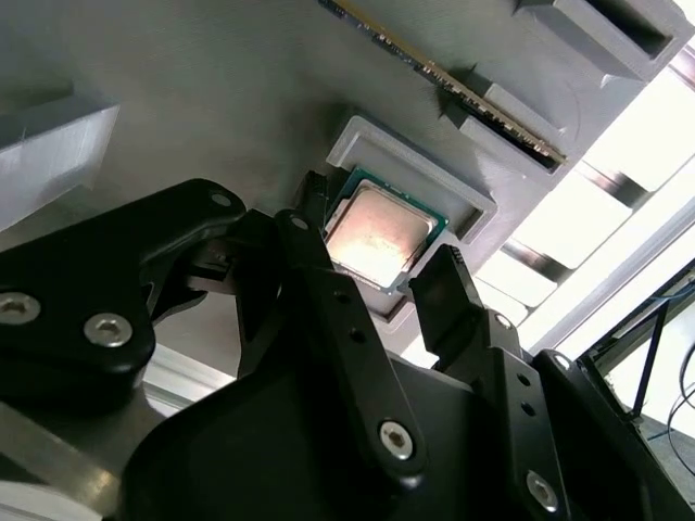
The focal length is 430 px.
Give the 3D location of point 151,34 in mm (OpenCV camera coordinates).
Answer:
(-60, -69, 130)

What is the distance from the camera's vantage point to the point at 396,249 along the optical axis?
15.0 centimetres

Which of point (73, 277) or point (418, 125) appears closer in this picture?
point (73, 277)

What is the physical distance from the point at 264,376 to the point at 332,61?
10.1 cm

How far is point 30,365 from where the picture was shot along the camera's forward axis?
0.06 metres

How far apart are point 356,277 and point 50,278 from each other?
4.05 inches

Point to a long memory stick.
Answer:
(455, 81)

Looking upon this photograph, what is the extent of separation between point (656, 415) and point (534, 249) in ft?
4.76

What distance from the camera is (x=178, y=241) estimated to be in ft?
0.29

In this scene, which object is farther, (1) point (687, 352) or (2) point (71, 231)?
(1) point (687, 352)

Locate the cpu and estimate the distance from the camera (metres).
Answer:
(375,232), 0.147 metres

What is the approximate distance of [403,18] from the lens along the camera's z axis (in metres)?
0.13

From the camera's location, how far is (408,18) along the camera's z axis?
12.6 cm

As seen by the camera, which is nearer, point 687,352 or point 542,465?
point 542,465

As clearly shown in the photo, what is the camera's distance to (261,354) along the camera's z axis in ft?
0.32

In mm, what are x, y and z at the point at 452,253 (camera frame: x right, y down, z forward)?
(35, -2, 144)

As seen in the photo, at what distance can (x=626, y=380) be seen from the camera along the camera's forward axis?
1.17m

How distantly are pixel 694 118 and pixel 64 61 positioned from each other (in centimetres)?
20.9

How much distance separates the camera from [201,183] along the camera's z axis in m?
0.11
